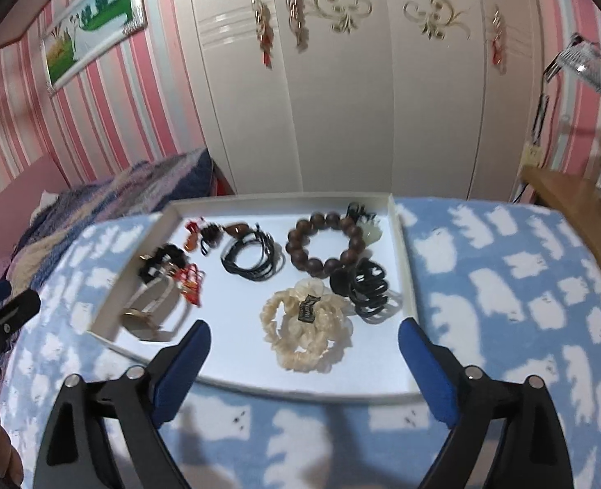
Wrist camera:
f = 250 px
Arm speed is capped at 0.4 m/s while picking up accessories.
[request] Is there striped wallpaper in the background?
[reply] Yes, the wall behind has pink, red and white stripes.
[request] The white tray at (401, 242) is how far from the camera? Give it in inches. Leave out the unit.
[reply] 9.6
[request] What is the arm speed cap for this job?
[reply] 0.4 m/s
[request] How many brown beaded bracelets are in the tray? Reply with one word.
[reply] One
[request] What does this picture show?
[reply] A gripper's two fingers are in front of a shallow white tray of bracelets, hair ties and other small accessories on a blue cloth with white animal shapes.
